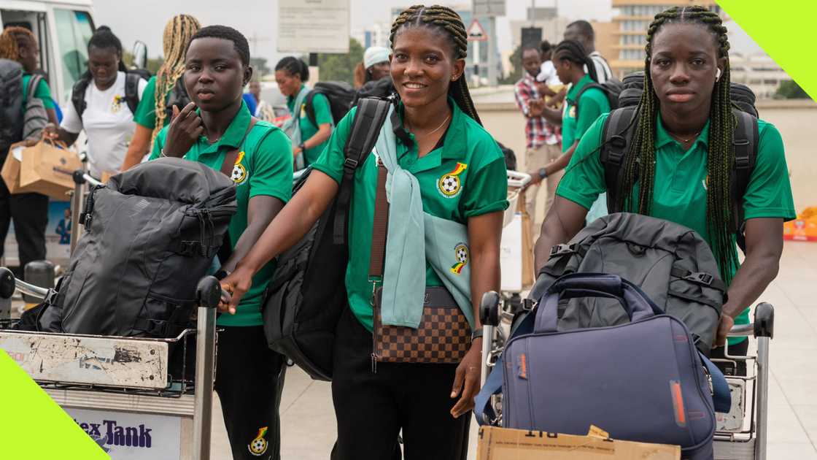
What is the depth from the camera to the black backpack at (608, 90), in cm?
771.5
